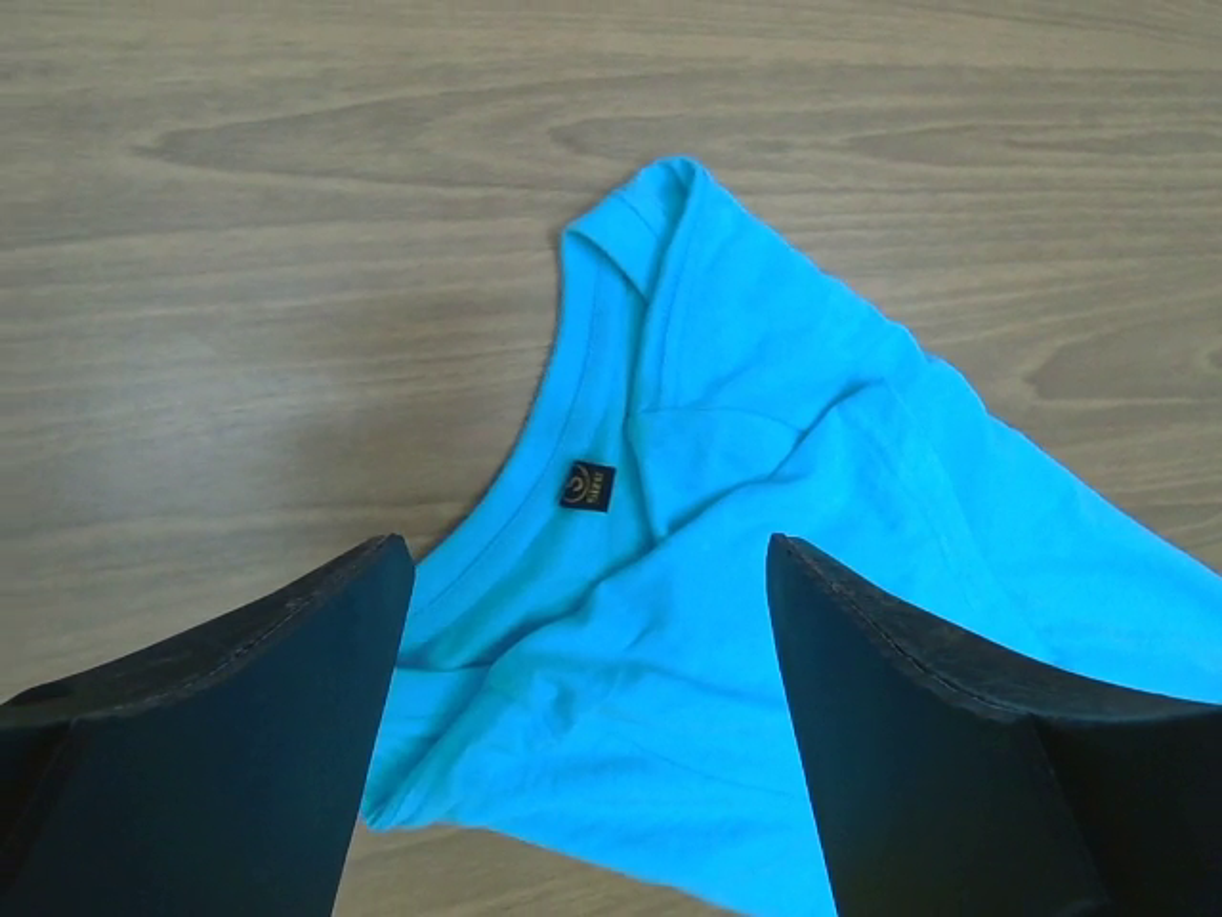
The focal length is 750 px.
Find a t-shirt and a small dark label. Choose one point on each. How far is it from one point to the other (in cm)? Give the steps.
T-shirt: pixel (587, 702), depth ≈ 25.7 cm
Small dark label: pixel (587, 486), depth ≈ 24.9 cm
Offset in the image plane ≈ 7.4 cm
Depth offset = 25.7 − 24.9 = 0.8 cm
Distance = √(offset in the image plane² + depth offset²) = √(7.4² + 0.8²) = 7.4 cm
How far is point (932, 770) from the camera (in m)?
0.07
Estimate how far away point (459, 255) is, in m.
0.24
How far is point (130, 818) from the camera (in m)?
0.07
